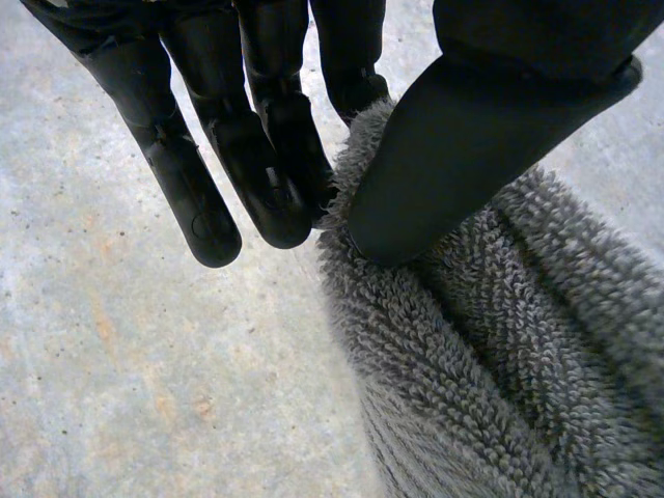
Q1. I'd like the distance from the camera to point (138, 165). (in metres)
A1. Roughly 0.760 m.

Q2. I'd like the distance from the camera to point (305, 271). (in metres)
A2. Roughly 0.739 m.

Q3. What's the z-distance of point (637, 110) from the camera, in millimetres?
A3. Roughly 972 mm.

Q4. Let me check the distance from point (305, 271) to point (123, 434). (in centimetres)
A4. Roughly 38.3 cm.

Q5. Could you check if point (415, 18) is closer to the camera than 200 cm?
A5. Yes.

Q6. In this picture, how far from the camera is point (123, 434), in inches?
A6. Roughly 24.3 in.

